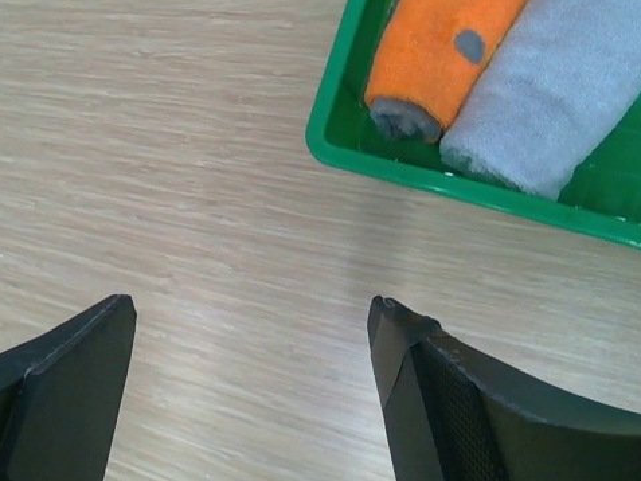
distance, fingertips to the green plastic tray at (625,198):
26.5 centimeters
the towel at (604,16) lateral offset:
Right 17.2 centimeters
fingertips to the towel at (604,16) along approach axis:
16.9 centimeters
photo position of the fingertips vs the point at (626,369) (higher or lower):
Higher
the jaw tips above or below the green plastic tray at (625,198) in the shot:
Below
